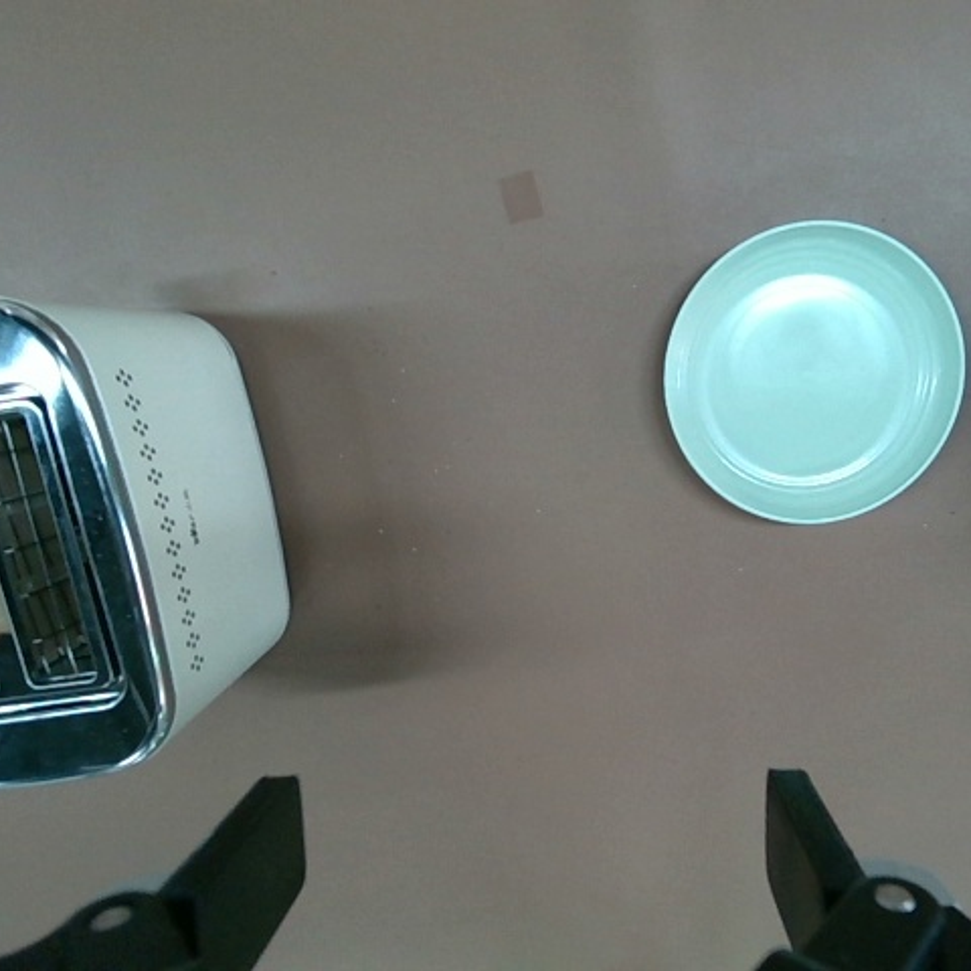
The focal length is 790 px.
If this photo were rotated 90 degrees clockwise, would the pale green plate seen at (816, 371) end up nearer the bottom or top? bottom
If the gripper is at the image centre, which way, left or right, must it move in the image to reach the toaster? left
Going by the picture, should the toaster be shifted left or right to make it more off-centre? left
